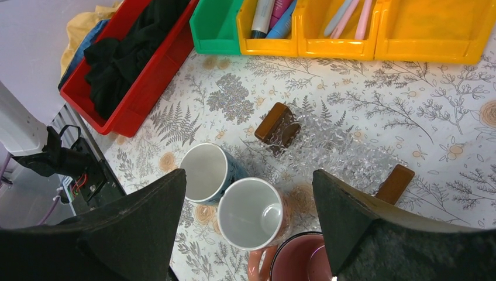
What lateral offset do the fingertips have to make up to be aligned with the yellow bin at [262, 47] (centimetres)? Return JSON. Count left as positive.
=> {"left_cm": -2.3}
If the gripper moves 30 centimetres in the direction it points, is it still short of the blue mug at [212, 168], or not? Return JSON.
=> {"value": false}
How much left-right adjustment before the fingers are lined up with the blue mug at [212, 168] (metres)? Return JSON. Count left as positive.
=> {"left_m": 0.057}
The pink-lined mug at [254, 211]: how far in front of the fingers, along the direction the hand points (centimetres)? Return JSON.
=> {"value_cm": 7.9}
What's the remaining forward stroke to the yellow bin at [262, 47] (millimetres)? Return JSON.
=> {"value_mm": 353}
